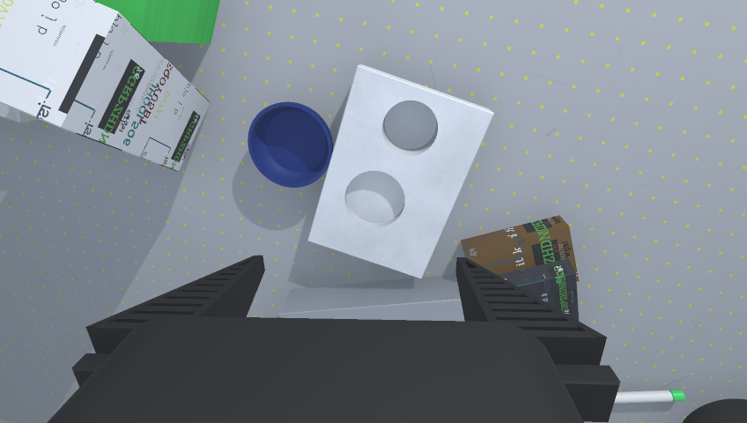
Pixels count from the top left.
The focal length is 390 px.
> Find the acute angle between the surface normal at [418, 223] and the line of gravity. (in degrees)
0 degrees
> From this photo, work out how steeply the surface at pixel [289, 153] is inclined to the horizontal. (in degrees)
0 degrees
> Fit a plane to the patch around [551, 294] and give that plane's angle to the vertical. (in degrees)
73 degrees
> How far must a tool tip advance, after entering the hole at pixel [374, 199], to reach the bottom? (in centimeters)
0.7 cm
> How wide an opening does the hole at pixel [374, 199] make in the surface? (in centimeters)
3.7 cm
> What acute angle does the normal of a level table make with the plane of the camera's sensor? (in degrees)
67 degrees
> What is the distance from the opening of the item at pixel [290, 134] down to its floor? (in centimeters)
1.3 cm
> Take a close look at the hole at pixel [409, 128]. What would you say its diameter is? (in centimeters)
3.2 cm
